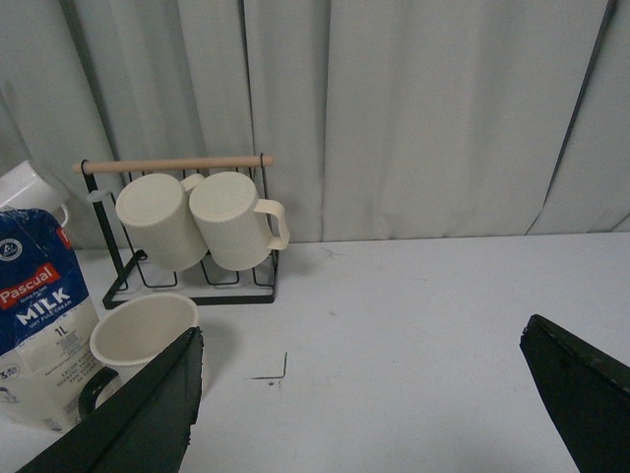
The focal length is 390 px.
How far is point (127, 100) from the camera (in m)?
0.494
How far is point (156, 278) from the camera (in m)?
0.552
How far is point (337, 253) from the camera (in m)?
0.617
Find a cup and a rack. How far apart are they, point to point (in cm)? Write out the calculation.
Cup: at (228, 209), depth ≈ 41.3 cm
Rack: at (211, 285), depth ≈ 53.4 cm
Difference in the image plane ≈ 10.6 cm
Depth difference = 53.4 - 41.3 = 12.1 cm
Total distance = √(difference in the image plane² + depth difference²) = √(10.6² + 12.1²) = 16.1 cm
